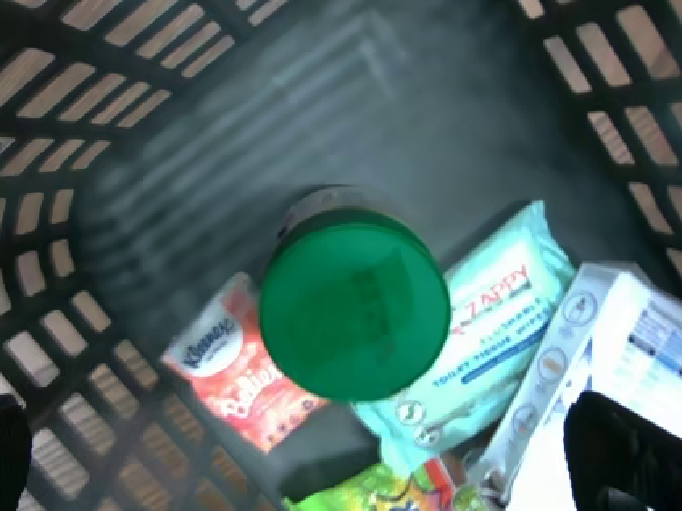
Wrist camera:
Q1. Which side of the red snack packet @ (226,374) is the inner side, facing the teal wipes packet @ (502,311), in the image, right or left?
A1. right

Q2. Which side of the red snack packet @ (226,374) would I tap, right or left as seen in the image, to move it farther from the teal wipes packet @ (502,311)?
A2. right

